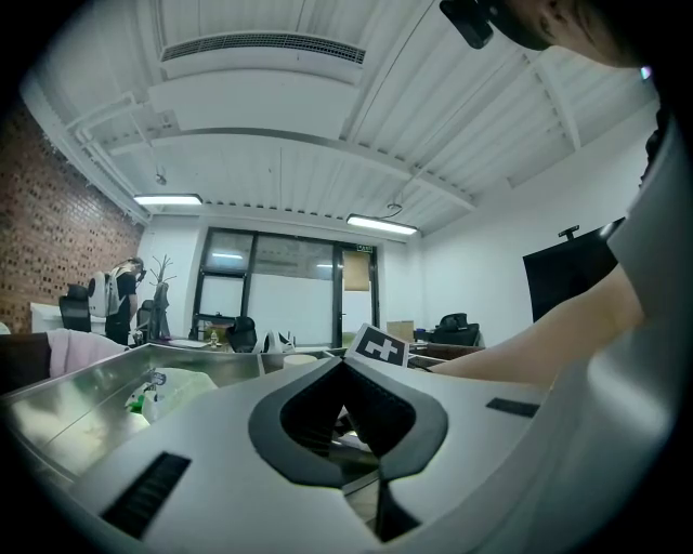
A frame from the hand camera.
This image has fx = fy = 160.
What's the camera depth reading for the surface at (476, 310)? Answer in a sentence.
=> The z-distance from the camera to the surface at (476, 310) is 227cm.
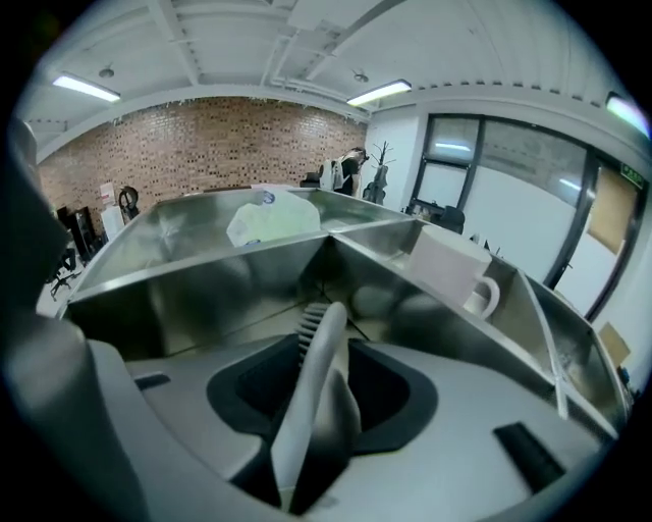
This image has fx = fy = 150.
What's the camera depth reading for the surface at (339, 117)? Answer in a sentence.
=> The z-distance from the camera to the surface at (339, 117) is 265cm.
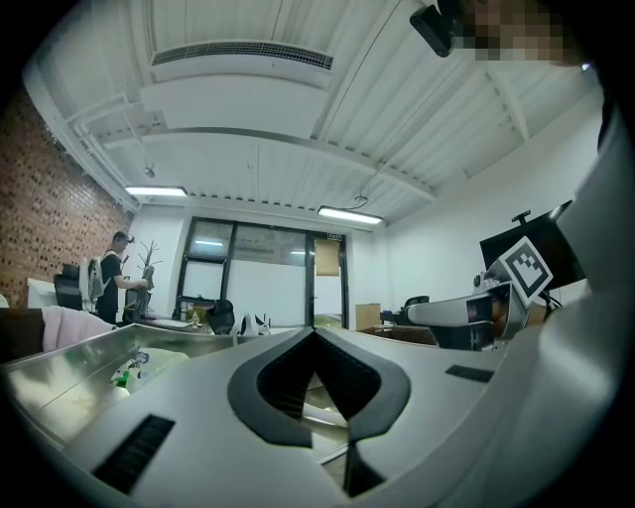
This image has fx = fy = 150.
What's the camera depth reading for the surface at (277, 121)? Answer in a sentence.
=> The z-distance from the camera to the surface at (277, 121) is 104cm.
